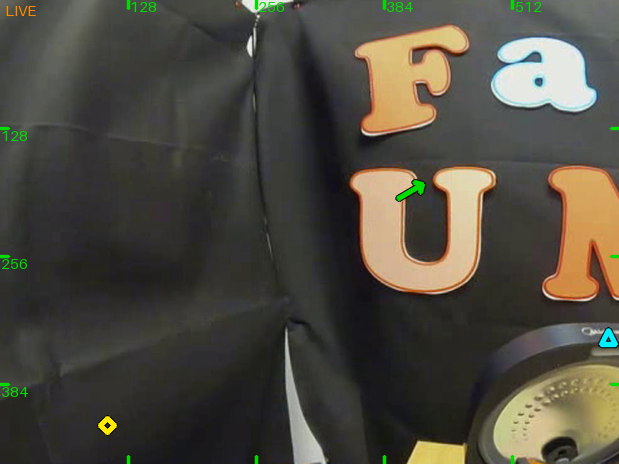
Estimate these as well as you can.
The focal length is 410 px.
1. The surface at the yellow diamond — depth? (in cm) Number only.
52.5
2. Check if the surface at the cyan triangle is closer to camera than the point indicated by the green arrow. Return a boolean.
True
